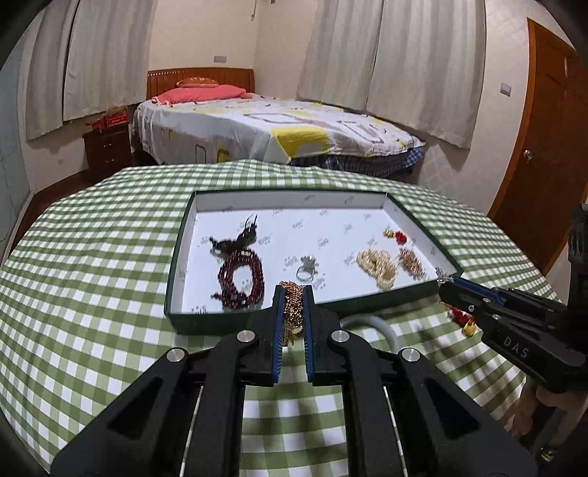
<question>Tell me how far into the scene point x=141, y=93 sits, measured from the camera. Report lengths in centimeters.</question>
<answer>148 cm</answer>
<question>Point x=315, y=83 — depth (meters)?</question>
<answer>1.79 m</answer>
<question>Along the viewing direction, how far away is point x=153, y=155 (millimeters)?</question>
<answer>1359 mm</answer>
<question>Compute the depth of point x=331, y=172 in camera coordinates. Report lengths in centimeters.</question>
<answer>59 cm</answer>
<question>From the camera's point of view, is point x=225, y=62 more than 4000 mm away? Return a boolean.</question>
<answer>False</answer>
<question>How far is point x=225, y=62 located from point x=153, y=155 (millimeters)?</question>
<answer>1675 mm</answer>
